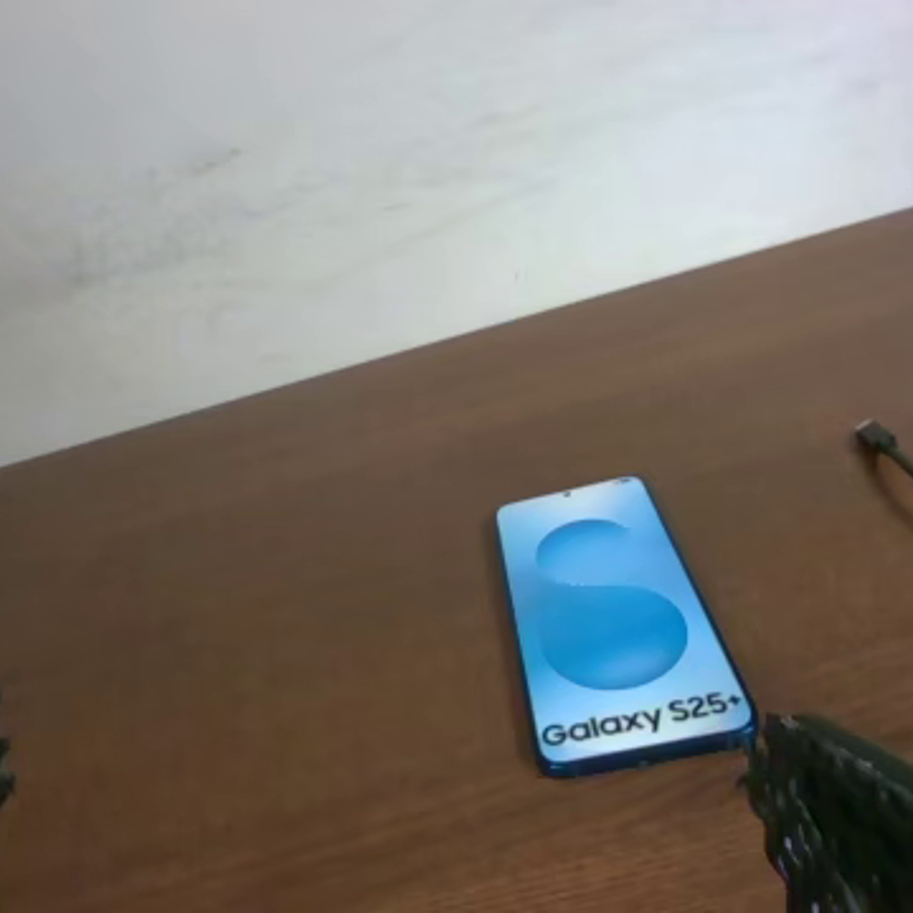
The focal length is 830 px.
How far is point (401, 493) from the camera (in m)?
0.460
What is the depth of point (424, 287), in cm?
60.7
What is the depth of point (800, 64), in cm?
55.4
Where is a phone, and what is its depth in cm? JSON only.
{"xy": [637, 696], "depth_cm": 29.1}
